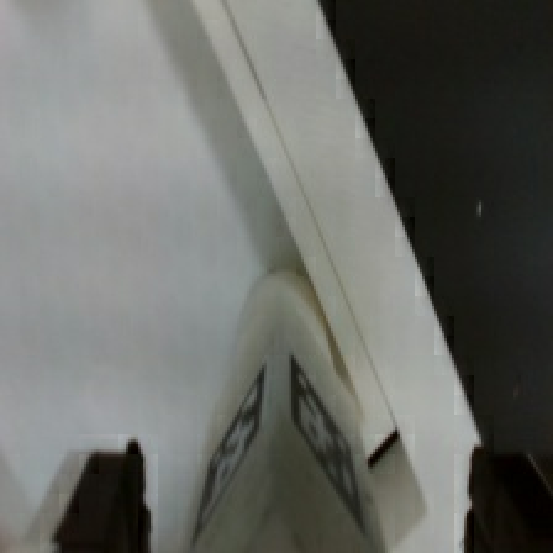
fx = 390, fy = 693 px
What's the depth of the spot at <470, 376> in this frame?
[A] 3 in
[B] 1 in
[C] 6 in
[C] 6 in
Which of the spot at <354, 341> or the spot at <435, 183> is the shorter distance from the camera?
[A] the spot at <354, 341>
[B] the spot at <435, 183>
[A] the spot at <354, 341>
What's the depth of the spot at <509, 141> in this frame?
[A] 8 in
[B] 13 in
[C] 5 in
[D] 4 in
[C] 5 in
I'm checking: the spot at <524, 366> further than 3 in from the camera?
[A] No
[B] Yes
[B] Yes
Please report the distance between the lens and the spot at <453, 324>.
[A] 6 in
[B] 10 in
[A] 6 in
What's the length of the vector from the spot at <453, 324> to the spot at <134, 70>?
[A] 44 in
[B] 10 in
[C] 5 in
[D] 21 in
[C] 5 in
